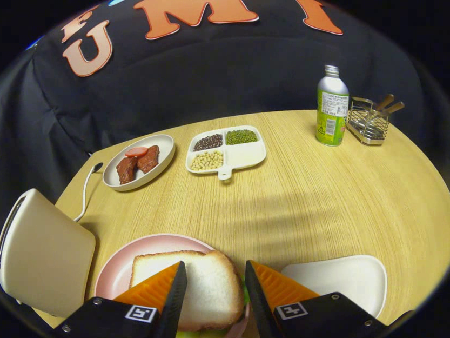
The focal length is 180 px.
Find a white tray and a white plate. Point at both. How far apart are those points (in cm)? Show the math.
White tray: pixel (246, 154), depth ≈ 32.5 cm
White plate: pixel (162, 140), depth ≈ 44.0 cm
Gap in the image plane ≈ 21.2 cm
Depth gap = 44.0 - 32.5 = 11.5 cm
Distance = √(gap in the image plane² + depth gap²) = √(21.2² + 11.5²) = 24.1 cm
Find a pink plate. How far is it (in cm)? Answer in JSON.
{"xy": [112, 284], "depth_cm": 17.8}
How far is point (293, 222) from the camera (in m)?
0.215
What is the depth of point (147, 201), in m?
0.314
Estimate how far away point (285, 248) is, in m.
0.193
